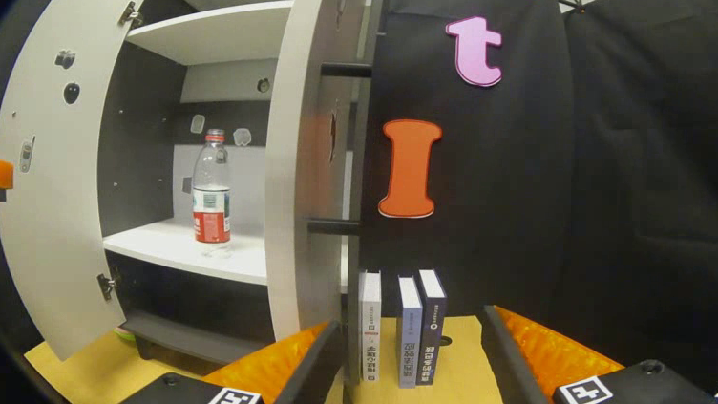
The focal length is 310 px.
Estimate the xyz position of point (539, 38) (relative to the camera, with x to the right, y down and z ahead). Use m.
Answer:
(0.573, -0.612, 0.731)

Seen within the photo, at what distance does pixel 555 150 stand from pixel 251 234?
87.9cm

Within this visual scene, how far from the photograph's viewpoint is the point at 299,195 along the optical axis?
0.144 metres

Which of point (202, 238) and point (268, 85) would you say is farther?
point (268, 85)

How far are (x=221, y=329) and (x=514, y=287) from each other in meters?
0.834

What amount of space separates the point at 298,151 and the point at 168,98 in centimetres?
69.2

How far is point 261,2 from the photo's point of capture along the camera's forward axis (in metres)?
0.548

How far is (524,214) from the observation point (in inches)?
31.89

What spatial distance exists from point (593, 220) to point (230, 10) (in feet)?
3.501

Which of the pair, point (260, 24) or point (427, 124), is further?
point (427, 124)

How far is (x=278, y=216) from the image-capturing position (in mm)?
139

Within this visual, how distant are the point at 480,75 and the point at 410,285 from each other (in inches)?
26.86

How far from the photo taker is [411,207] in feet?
2.639

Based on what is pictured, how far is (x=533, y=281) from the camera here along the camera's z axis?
836mm

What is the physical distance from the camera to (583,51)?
0.674 meters

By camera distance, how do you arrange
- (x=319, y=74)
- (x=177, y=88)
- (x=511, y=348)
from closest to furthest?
(x=511, y=348)
(x=319, y=74)
(x=177, y=88)

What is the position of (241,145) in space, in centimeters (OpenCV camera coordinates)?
(-27.9, -14.4, 66.3)

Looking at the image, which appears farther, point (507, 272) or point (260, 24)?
point (507, 272)

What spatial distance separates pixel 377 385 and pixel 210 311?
16.01 inches

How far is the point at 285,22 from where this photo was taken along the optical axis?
420 millimetres

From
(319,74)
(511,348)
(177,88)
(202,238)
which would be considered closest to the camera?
(511,348)

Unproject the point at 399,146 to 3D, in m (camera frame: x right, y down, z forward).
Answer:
(0.103, -0.163, 0.769)

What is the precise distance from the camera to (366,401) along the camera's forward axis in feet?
1.650
